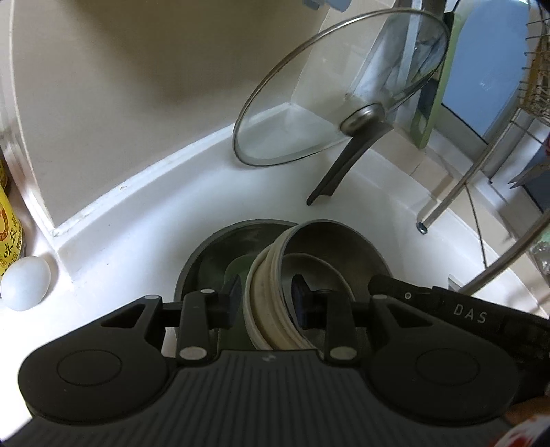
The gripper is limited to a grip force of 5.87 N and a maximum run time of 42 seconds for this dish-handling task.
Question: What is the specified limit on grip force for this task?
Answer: 5.87 N

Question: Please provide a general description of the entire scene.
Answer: A black two-sided gripper reaches over a white surface towards a group of dark and pale dishes, some of which are nested and tilted on their side. Behind them, a clear glass lid with a metal rim leans at an angle near a black handle. Metal wire and bars appear on the right, and part of a yellow item and a rounded white object are at the left edge.

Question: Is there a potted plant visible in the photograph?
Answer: No, there is no potted plant in view.

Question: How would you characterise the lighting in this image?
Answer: The scene is evenly and fairly softly lit, with the objects clearly visible.

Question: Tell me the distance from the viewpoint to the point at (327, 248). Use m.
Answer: 0.200 m

